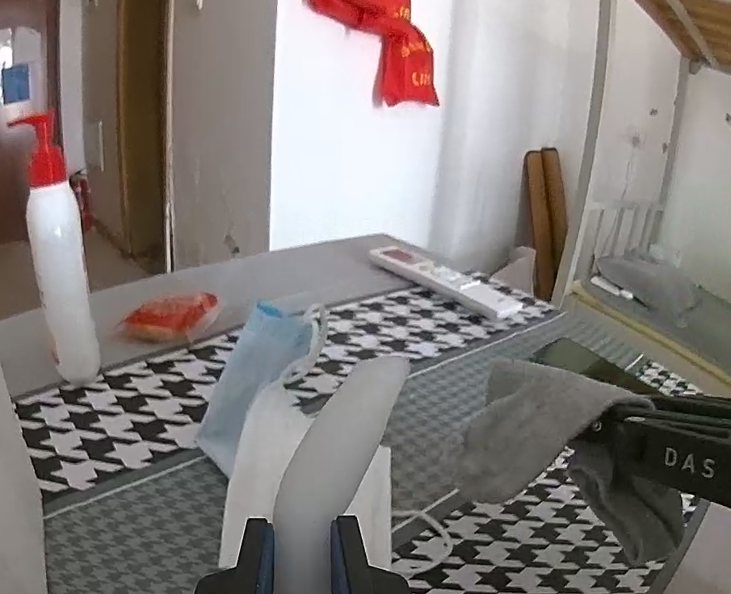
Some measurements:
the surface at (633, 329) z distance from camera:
134.8 centimeters
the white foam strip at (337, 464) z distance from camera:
12.3 centimeters
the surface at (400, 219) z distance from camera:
183.8 centimeters
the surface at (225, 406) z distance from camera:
26.2 centimeters
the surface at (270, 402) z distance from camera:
26.0 centimeters
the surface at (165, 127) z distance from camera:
194.5 centimeters
